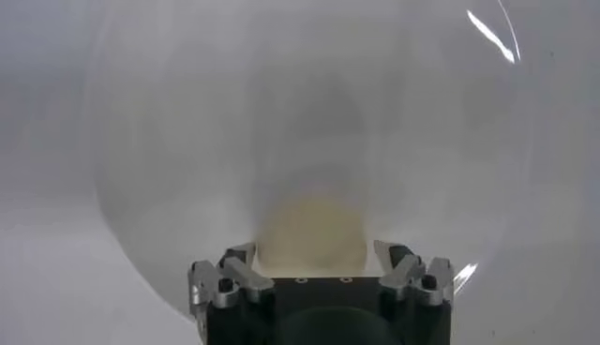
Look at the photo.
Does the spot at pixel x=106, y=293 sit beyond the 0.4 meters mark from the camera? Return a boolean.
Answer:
false
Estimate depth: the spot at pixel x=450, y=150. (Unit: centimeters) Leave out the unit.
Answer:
24.8
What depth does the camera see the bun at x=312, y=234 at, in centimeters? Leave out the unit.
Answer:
24.2
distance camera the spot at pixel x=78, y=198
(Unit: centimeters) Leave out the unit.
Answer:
21.6
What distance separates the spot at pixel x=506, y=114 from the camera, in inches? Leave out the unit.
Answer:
9.9
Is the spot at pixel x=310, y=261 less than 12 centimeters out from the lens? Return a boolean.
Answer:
false
